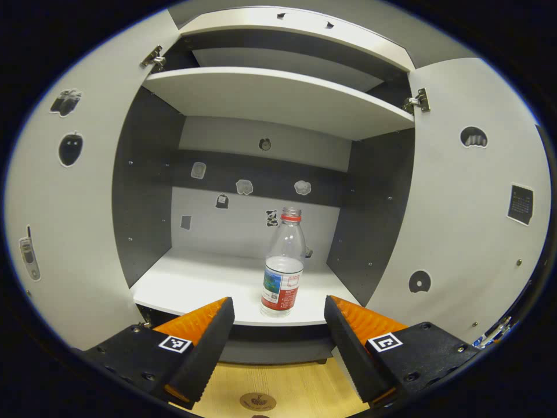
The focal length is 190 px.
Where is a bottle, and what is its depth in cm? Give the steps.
Location: (285, 257)
Opposite edges: (265, 259), (303, 265)
Size in pixels = √((303 - 265)² + (265 - 259)²) = 38 px
True size ≈ 5.7 cm
Distance = focal length · true size / size in pixels = 190 · 5.7 / 38 = 28.5 cm
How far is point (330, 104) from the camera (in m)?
0.281
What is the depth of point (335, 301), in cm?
12.7
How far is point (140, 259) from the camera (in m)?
0.300
